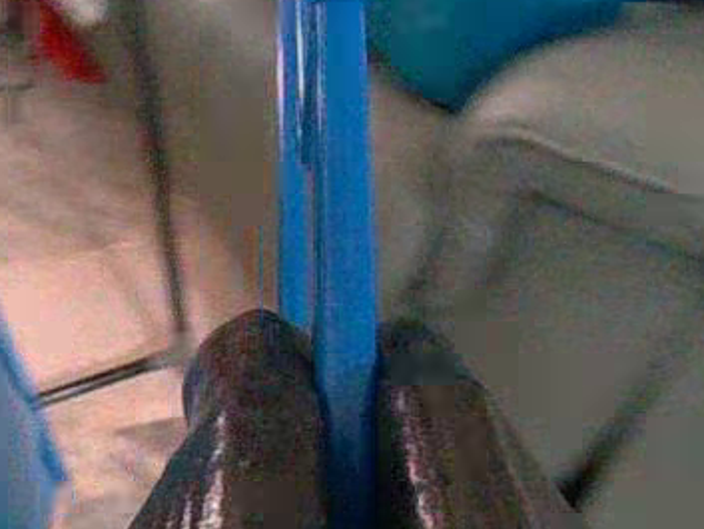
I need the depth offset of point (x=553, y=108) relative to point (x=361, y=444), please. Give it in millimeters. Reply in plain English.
Around 451 mm deeper.
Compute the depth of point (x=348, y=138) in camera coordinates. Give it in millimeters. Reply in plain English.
84 mm, roughly.
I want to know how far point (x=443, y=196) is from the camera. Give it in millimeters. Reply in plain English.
Roughly 613 mm from the viewpoint.
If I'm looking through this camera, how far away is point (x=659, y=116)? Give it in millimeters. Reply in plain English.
Around 488 mm.
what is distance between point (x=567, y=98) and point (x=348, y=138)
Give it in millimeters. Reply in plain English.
It comes to 465 mm.
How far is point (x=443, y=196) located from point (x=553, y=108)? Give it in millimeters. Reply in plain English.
Just about 115 mm.
